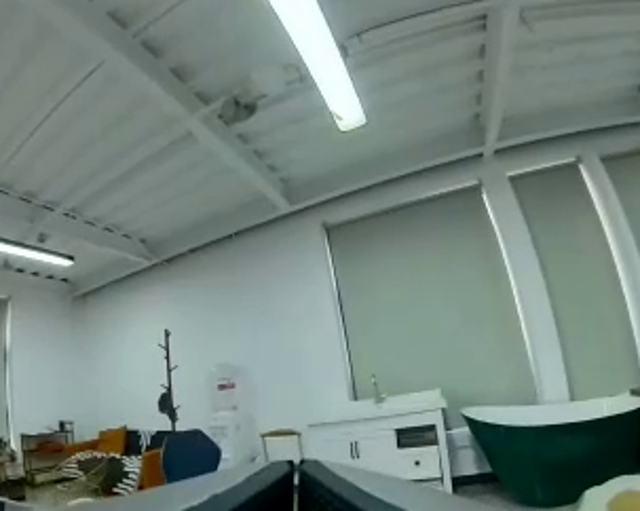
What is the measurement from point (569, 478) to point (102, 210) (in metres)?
4.186

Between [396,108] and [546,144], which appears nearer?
[396,108]

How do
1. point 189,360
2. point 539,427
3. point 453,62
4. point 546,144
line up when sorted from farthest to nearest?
point 189,360, point 546,144, point 453,62, point 539,427

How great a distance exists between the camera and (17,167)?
6.033 feet

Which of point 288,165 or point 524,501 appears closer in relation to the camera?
point 524,501

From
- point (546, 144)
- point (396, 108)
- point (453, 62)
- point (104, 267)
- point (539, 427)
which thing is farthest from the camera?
point (104, 267)

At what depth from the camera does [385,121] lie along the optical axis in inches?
96.33

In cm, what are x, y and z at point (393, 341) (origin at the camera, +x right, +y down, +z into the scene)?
(65.2, 73.3, 268.8)

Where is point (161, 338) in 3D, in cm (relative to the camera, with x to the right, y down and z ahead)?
(-185.2, 94.6, 337.6)

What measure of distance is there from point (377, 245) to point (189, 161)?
1796 mm

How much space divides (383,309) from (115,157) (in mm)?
2529

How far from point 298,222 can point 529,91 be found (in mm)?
2352

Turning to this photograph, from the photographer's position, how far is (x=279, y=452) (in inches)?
87.71

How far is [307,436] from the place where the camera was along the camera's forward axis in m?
2.080

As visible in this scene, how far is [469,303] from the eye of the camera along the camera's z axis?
258.2 centimetres

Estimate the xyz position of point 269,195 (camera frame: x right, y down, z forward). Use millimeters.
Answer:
(-439, -534, 2791)

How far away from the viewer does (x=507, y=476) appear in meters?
1.618

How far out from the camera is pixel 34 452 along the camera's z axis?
2.629 meters

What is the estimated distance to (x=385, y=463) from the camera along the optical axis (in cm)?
187.1

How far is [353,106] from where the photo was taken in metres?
1.814

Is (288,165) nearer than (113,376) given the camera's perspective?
Yes

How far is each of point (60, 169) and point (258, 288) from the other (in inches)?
81.59

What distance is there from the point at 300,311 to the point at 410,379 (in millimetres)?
1174
